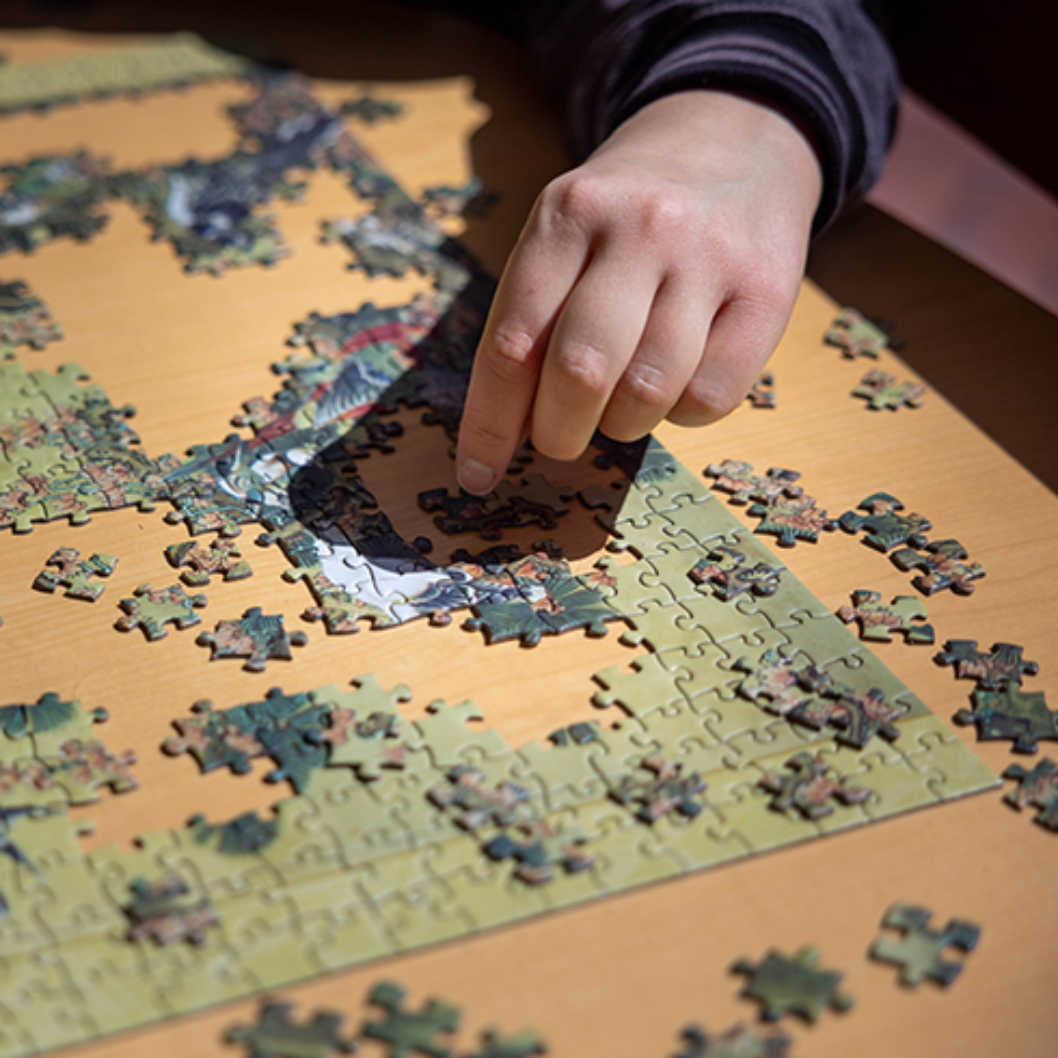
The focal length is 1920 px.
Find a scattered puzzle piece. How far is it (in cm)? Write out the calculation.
Position in the image: (923, 944)
Opposite edges: (873, 942), (970, 951)
Size in the image = sqrt((970 - 873)^2 + (951 - 942)^2) = 97 px
Real size ≈ 2.2 cm
Distance from the camera = focal length * real size / size in the image = 1920 * 2.2 / 97 = 43.5 cm
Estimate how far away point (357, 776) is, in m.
0.460
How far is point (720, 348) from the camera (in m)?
0.516
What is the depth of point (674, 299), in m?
0.508
